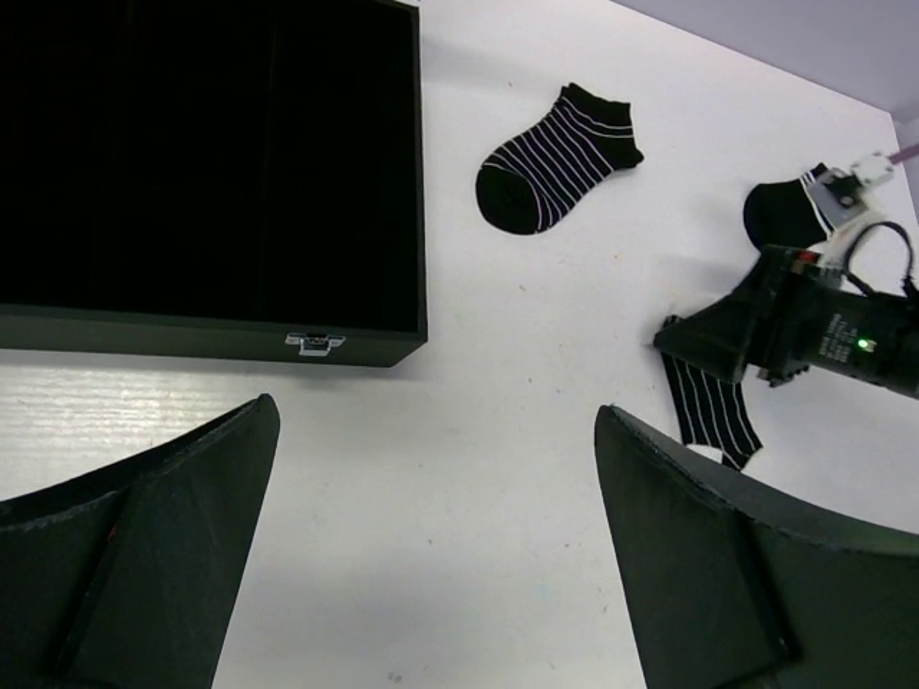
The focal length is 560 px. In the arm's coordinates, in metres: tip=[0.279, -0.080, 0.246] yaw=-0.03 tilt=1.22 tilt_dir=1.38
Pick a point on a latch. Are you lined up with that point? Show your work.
Latch: at (313, 345)
Spot straight below the gripper: (297, 476)
Offset right in the image: about -0.008 m, after correcting for the viewing angle (in raw pixels, the point is right of the landing spot)
Offset up in the image: about 0.066 m
Image right, in the arm's axes = (cos(yaw), sin(yaw)) = (cos(-0.03), sin(-0.03)) = (1.000, -0.030)
Image up, in the arm's axes = (-sin(yaw), cos(yaw)) = (0.030, 1.000)
Move = offset right * image right + offset up * image up = -0.008 * (1.000, -0.030) + 0.066 * (0.030, 1.000) = (-0.006, 0.066) m
Goal = tip + move = (0.279, -0.080) + (-0.006, 0.066) = (0.273, -0.014) m
Length of the move = sqrt((-0.006)^2 + 0.066^2) = 0.066 m
Lined up (within 0.02 m)? 0.066 >= 0.02, so no
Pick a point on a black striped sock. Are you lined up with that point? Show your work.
Black striped sock: at (710, 405)
Spot straight below the gripper: (297, 476)
Offset right in the image: about 0.354 m
Offset up in the image: about 0.079 m
Image right, in the arm's axes = (cos(yaw), sin(yaw)) = (cos(-0.03), sin(-0.03)) = (1.000, -0.030)
Image up, in the arm's axes = (-sin(yaw), cos(yaw)) = (0.030, 1.000)
Move = offset right * image right + offset up * image up = 0.354 * (1.000, -0.030) + 0.079 * (0.030, 1.000) = (0.356, 0.068) m
Goal = tip + move = (0.279, -0.080) + (0.356, 0.068) = (0.635, -0.012) m
Length of the move = sqrt(0.356^2 + 0.068^2) = 0.362 m
Lined up (within 0.02 m)? 0.362 >= 0.02, so no
